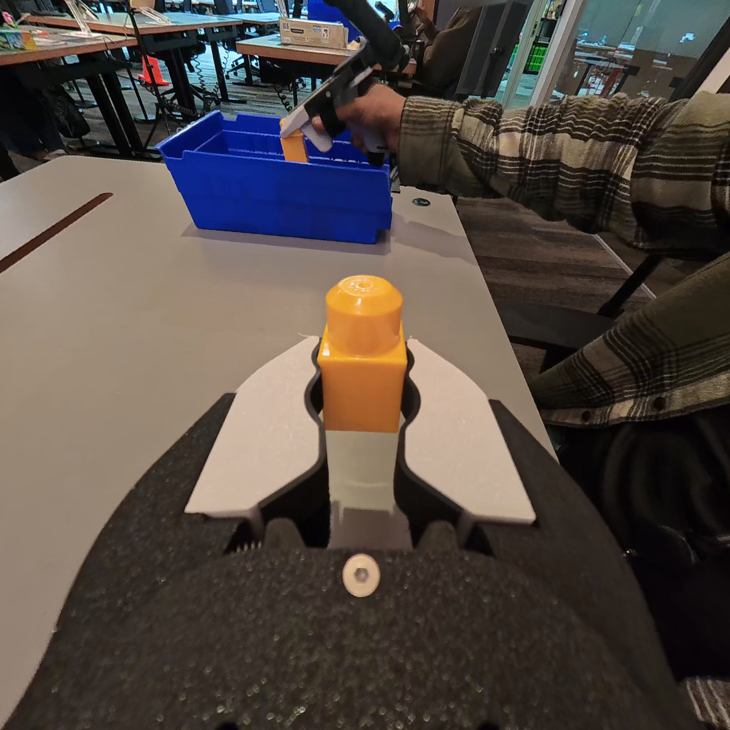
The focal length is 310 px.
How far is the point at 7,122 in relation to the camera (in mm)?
1857

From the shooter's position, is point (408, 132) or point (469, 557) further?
point (408, 132)

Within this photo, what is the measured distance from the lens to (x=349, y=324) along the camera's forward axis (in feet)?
0.327

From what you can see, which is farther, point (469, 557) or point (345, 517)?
point (345, 517)

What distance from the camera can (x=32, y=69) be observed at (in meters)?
1.529

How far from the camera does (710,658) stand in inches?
7.53

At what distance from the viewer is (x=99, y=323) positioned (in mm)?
310

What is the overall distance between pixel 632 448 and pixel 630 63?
3.646 metres

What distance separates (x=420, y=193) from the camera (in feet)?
1.989

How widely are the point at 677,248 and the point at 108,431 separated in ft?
1.933

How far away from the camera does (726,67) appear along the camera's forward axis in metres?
0.423

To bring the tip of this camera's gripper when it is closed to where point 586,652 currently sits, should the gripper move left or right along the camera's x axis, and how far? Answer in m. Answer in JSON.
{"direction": "right", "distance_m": 0.031}

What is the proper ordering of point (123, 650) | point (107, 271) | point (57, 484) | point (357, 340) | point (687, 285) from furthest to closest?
point (107, 271)
point (687, 285)
point (57, 484)
point (357, 340)
point (123, 650)

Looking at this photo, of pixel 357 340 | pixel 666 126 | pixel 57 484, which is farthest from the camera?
pixel 666 126

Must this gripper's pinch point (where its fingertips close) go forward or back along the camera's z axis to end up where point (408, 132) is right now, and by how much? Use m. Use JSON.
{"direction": "forward", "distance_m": 0.240}

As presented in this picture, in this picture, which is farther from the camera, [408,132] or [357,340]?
[408,132]

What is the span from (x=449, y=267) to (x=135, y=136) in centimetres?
342.7

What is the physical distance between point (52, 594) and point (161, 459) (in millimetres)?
194

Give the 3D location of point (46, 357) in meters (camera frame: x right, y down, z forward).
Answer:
(-0.289, -0.007, 0.278)

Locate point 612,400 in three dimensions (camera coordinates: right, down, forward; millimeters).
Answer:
(265, 38, 328)

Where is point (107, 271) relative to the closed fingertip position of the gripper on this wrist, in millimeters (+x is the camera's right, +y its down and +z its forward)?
(-307, -102, 223)

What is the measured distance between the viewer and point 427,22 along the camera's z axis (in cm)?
143.2

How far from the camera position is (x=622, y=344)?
0.304m

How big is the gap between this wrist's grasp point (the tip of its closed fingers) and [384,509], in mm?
133

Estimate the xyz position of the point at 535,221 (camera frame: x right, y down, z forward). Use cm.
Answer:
(130.7, -109.7, 234.7)

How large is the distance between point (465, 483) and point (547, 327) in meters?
0.446

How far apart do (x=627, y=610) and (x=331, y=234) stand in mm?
468
